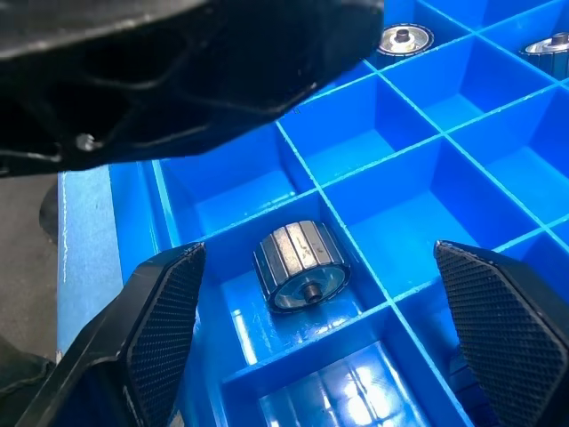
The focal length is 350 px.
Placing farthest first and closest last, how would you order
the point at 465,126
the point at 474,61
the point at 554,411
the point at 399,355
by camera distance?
the point at 474,61
the point at 465,126
the point at 399,355
the point at 554,411

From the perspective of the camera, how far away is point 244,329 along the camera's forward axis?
143 mm

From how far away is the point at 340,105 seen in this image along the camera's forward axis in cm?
17.2

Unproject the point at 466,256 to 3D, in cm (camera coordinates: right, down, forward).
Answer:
(4.6, 1.0, 8.5)

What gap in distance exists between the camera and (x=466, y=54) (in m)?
0.181

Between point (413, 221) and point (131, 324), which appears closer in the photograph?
point (131, 324)

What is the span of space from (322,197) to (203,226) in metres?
0.070

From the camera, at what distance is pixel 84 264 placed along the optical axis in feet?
0.611

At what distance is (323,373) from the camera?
0.129 metres

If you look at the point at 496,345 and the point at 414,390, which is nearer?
the point at 496,345

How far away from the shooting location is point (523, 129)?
16.0 centimetres

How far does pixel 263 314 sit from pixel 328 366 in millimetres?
33

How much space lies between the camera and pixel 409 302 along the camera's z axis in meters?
0.111

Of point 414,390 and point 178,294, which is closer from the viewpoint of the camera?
point 178,294

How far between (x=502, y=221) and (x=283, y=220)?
8.1 cm

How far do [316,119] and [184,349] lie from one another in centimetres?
12.7

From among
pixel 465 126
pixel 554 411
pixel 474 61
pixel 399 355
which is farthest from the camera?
pixel 474 61

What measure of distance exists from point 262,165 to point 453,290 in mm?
115

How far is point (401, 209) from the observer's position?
6.37 inches

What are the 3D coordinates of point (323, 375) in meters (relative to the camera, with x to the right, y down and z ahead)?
(0.016, 0.059, 0.128)

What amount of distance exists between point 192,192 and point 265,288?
0.074m

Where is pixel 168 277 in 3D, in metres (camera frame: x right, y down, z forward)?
(-0.023, 0.013, 0.074)

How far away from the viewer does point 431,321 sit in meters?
0.131
